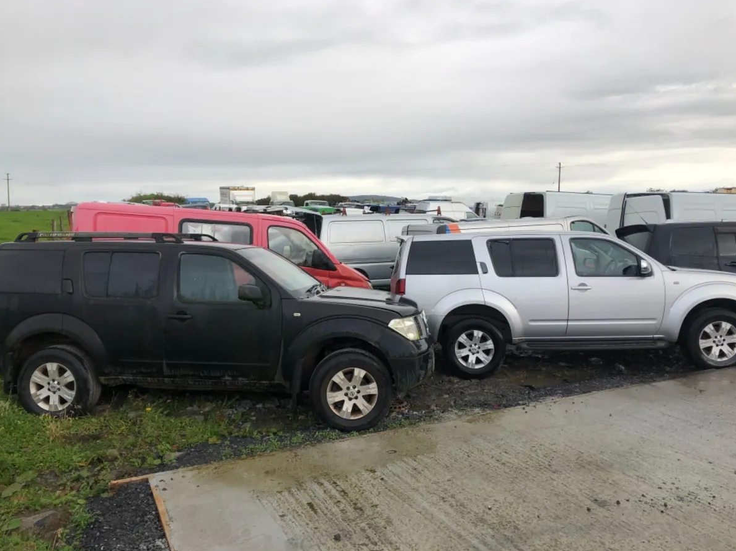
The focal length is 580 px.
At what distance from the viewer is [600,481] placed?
162 inches

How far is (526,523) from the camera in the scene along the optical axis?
3.59 meters

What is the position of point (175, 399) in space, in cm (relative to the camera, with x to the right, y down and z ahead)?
(-201, 129, 605)

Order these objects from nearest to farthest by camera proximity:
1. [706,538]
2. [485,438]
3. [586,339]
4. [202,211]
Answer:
[706,538] < [485,438] < [586,339] < [202,211]

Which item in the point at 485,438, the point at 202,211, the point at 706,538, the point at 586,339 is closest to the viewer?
the point at 706,538

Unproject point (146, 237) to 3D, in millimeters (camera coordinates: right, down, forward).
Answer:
(-2243, -388, 5878)

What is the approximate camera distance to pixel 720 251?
8483mm

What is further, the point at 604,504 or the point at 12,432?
the point at 12,432

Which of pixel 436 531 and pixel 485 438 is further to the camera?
pixel 485 438

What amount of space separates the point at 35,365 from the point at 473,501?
4.21 m

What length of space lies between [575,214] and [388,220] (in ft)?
23.2

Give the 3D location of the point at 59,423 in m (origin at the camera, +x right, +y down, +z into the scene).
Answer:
(-2.79, 1.34, 5.26)

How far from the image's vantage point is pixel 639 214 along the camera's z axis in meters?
14.0

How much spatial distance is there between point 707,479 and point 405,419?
2473 millimetres

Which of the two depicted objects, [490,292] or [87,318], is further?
[490,292]

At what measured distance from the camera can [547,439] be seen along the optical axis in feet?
16.0

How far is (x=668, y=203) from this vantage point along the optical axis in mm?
13624

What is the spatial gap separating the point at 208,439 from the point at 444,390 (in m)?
2.71

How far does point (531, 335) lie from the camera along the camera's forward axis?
23.6ft

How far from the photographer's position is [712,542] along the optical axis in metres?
3.37

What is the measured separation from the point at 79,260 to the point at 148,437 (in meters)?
1.89

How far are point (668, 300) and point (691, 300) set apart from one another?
0.26 m

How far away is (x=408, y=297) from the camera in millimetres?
7200
